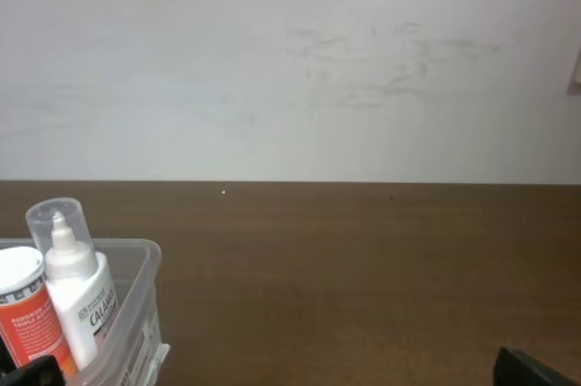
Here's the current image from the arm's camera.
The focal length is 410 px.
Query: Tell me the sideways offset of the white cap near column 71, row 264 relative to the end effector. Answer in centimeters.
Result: 10 centimeters left
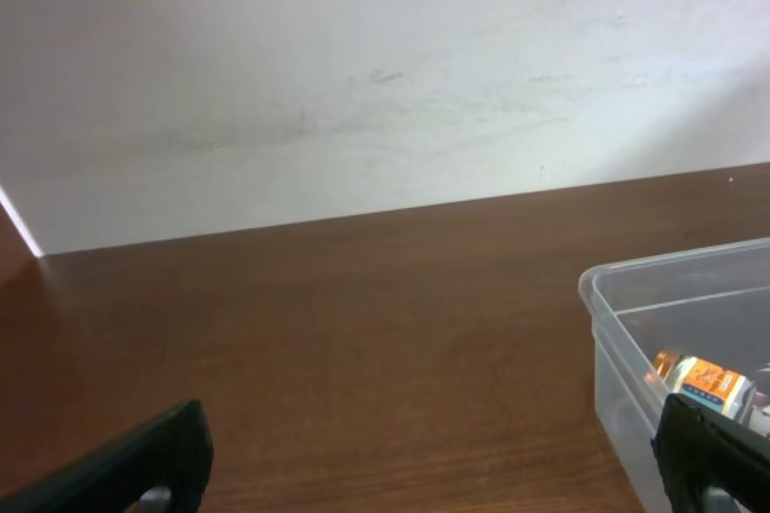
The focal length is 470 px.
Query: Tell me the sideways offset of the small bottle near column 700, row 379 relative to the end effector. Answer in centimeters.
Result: 15 centimeters right
